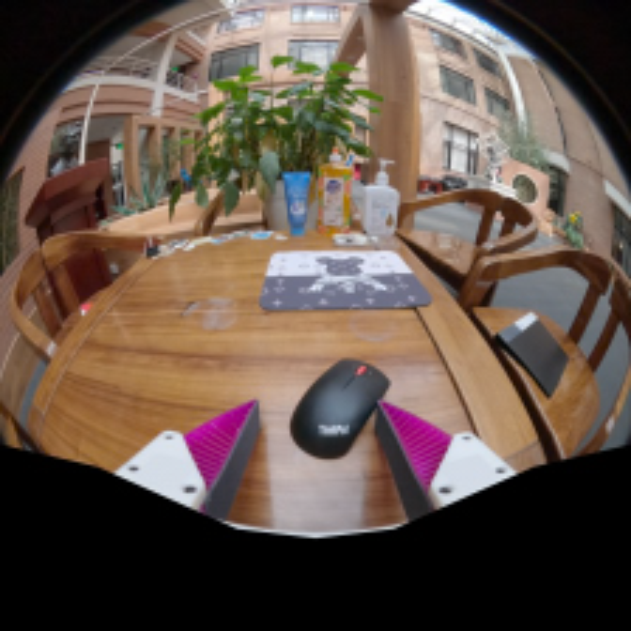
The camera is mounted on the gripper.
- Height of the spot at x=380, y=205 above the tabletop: 84 mm
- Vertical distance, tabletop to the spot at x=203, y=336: 0 mm
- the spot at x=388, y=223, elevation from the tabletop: 40 mm
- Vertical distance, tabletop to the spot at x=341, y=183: 134 mm
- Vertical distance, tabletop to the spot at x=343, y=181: 140 mm
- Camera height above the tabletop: 187 mm
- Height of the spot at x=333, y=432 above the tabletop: 24 mm
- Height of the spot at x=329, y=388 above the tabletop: 33 mm
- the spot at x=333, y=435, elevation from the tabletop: 23 mm
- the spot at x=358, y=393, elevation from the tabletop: 31 mm
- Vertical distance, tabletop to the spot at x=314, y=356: 0 mm
